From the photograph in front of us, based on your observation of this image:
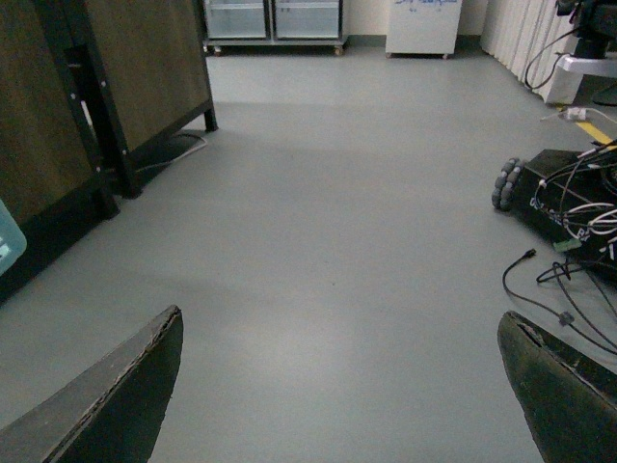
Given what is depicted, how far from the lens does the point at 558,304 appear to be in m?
0.830

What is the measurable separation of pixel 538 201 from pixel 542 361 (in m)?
1.051

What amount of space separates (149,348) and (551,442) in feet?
0.286

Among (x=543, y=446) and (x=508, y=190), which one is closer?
(x=543, y=446)

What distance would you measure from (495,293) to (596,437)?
882 millimetres

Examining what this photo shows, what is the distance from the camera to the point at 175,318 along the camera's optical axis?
0.305 ft

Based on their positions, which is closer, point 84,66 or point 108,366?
point 108,366

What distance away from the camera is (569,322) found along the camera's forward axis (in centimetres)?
77.2

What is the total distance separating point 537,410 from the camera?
85 mm

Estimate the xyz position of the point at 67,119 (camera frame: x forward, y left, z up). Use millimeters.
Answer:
(993, 631, 306)

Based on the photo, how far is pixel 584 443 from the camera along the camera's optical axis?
0.238 feet

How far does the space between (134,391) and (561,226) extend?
1.049m

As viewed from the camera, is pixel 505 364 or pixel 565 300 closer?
pixel 505 364

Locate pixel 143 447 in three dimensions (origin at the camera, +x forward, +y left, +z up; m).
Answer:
(0.080, 0.035, -0.044)

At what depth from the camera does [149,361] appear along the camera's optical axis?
0.080 m

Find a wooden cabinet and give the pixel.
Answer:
(136, 68)

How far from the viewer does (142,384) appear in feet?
0.255

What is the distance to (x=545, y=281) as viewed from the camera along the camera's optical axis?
0.898m
